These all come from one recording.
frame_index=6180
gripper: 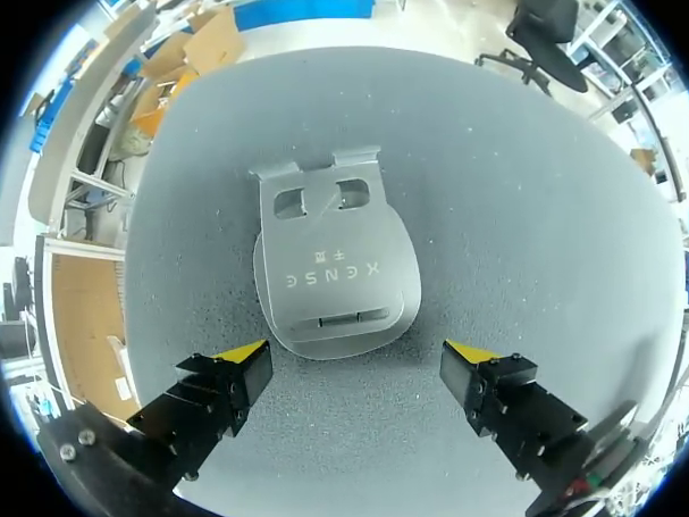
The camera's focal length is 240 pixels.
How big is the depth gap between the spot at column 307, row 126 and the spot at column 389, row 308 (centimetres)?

3.3

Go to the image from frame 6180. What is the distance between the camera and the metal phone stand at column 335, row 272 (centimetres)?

10.2

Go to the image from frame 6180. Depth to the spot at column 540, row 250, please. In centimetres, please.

12.0

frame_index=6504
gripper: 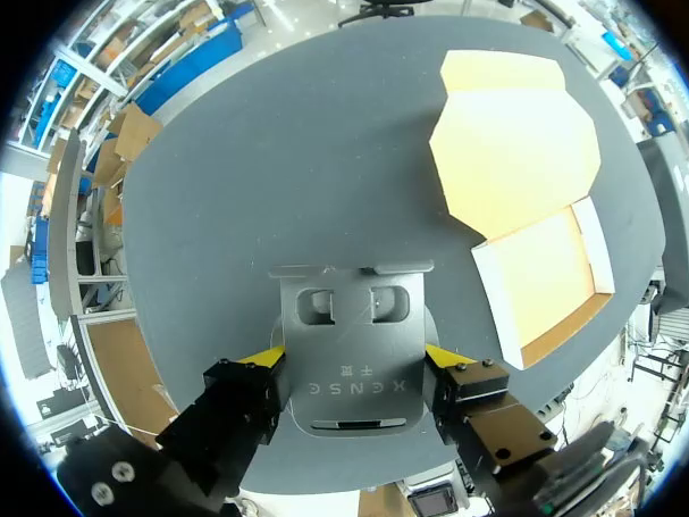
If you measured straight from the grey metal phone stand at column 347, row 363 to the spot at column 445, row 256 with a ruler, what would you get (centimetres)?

18.3

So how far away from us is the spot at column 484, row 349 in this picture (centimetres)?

22.6

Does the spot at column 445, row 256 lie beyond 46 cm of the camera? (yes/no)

No

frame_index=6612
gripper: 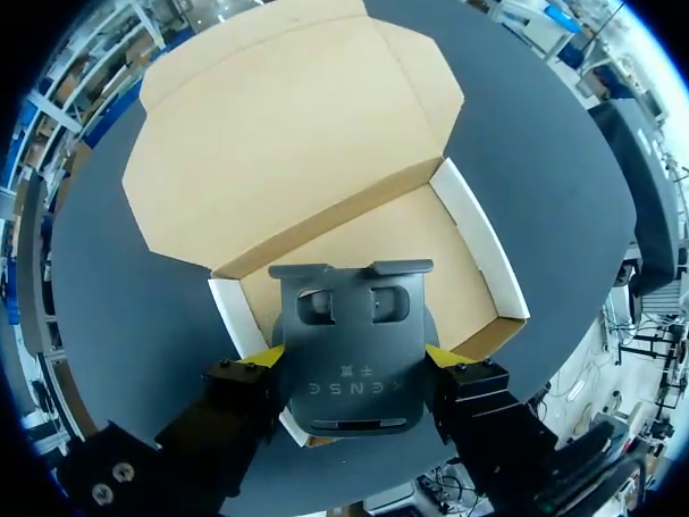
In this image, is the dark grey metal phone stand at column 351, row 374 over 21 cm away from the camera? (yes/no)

No

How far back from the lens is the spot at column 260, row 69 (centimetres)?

12.1

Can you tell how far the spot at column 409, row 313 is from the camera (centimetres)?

9.5

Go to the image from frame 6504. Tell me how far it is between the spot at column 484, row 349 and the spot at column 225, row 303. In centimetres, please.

31.6

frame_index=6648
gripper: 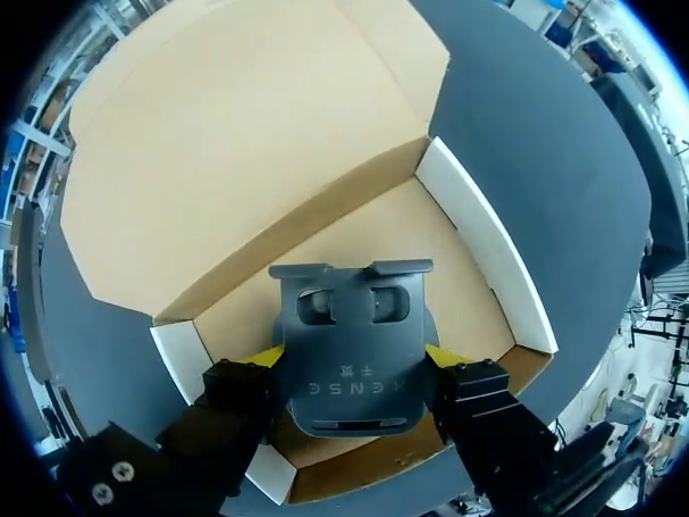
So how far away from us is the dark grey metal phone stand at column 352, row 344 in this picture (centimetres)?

9.4

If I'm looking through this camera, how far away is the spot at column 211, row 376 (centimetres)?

6.9

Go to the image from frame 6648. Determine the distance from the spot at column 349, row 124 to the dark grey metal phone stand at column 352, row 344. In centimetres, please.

10.1

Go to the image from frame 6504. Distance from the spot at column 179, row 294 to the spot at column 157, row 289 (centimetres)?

6.0

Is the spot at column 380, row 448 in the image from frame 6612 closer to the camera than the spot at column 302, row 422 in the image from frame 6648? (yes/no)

No

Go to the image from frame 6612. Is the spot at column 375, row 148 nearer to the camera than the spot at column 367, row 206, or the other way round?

spot at column 375, row 148

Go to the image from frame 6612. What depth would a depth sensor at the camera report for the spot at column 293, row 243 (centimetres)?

18.2

